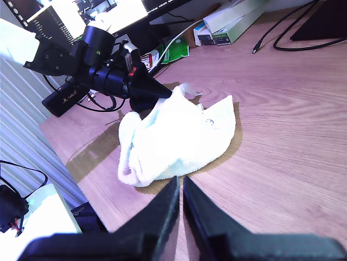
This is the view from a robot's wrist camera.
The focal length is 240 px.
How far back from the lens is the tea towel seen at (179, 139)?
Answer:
~337 millimeters
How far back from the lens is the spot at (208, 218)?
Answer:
~86 millimeters
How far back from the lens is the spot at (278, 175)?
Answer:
~260 millimeters
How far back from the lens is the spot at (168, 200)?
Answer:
~100 millimeters
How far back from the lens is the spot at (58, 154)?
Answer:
~635 millimeters
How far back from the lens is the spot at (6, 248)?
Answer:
~436 millimeters
